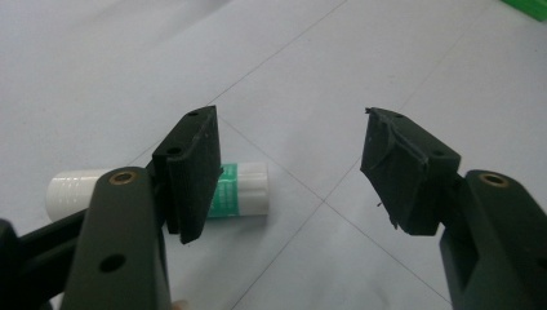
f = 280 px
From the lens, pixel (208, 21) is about 21.7 centimeters away.
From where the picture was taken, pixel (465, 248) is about 7.0 centimeters away.
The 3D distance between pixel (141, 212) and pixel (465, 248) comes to 7.9 centimeters.
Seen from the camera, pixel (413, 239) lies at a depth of 13.7 centimeters.
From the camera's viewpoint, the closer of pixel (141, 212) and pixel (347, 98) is pixel (141, 212).
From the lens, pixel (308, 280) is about 12.6 centimeters away.
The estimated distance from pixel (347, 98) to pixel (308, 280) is 11.3 centimeters.
